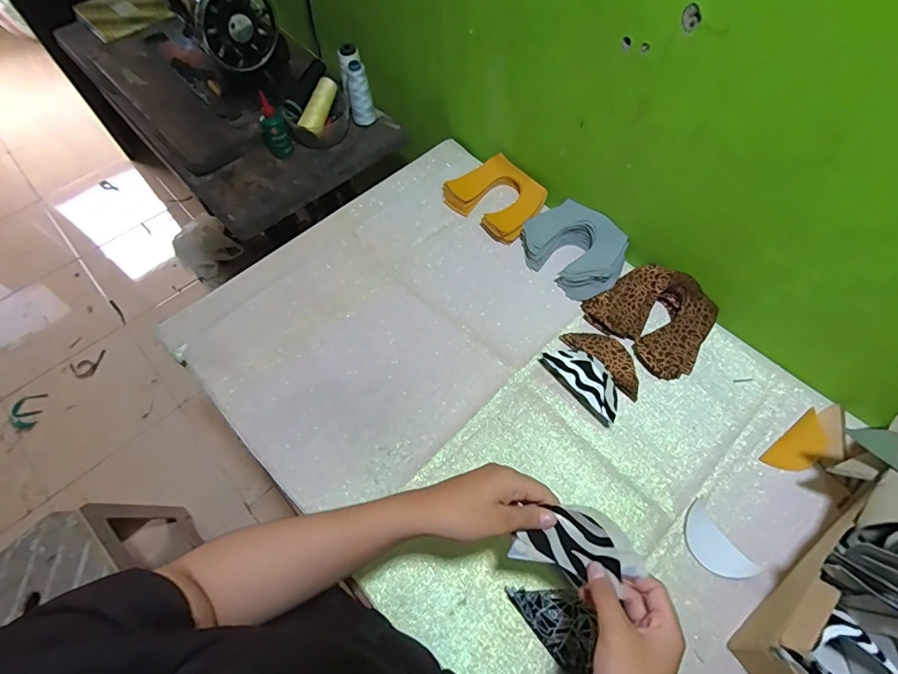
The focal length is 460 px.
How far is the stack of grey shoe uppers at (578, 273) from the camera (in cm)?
72.5
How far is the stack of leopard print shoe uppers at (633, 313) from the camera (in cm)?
66.2
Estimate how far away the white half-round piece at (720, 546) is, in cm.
52.7
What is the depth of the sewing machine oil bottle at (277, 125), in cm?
83.3
